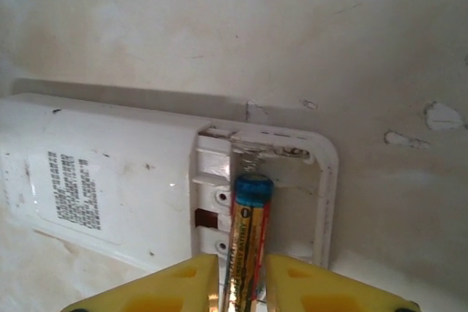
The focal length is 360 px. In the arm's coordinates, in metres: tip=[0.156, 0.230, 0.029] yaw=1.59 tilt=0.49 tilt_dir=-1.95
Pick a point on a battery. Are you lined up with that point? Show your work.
Battery: at (253, 187)
Spot straight below the gripper: (246, 267)
Offset right in the picture ≈ 0.000 m
Offset up in the picture ≈ 0.021 m
Picture right, in the arm's axes = (cos(yaw), sin(yaw)) = (cos(1.59), sin(1.59)) = (-0.019, 1.000)
Picture up, in the arm's axes = (-sin(yaw), cos(yaw)) = (-1.000, -0.019)
Move = offset right · picture right + offset up · picture up = 0.000 · (-0.019, 1.000) + 0.021 · (-1.000, -0.019) = (-0.021, 0.000) m
Target = tip + move = (0.156, 0.230) + (-0.021, 0.000) = (0.135, 0.230) m
Distance to move = √((-0.021)² + 0.000²) = 0.021 m
Lined up (within 0.02 m)? 0.021 ≥ 0.02, so no
